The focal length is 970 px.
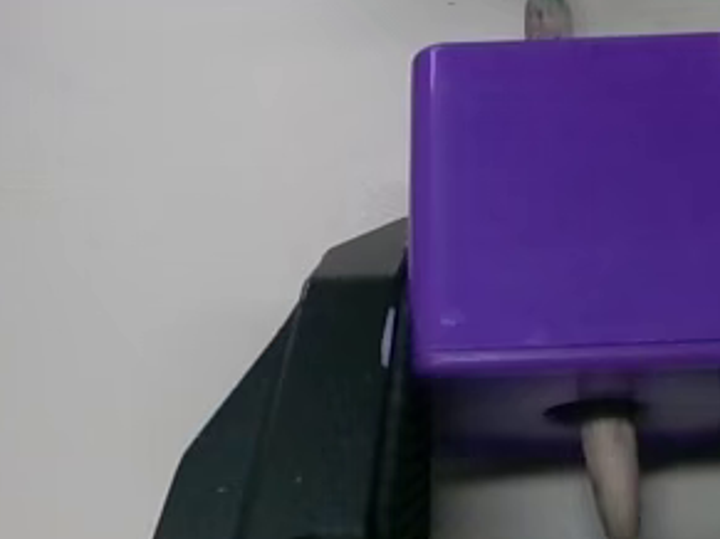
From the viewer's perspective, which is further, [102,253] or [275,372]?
[102,253]

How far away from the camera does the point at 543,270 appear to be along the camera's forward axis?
7.4cm

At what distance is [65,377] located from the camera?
4.14 inches

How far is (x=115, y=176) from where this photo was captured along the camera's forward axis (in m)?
0.115

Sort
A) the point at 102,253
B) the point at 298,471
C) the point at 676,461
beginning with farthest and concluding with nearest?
the point at 102,253 → the point at 676,461 → the point at 298,471

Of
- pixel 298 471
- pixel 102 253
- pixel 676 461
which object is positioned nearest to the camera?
pixel 298 471

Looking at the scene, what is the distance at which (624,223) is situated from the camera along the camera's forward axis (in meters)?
0.074

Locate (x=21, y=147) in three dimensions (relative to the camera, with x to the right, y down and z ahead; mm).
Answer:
(-40, -15, 119)

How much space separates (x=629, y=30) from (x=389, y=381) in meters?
0.061

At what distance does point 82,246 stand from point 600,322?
6.3 centimetres

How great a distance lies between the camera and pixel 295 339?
73mm

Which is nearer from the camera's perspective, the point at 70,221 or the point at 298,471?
the point at 298,471

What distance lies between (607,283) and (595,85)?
0.018 m

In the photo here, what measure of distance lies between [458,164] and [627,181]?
1.4cm

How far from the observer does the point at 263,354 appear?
0.243 ft

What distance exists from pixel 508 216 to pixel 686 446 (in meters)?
0.029

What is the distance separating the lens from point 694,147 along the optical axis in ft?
0.250

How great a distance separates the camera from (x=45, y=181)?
0.382ft

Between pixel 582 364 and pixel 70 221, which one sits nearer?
pixel 582 364

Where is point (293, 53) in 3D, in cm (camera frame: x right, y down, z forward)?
(-0.8, -2.6, 11.7)

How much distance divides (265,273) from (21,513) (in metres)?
0.033

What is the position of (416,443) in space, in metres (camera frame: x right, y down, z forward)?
(0.004, 0.013, 0.075)

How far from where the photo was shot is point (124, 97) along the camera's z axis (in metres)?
0.120
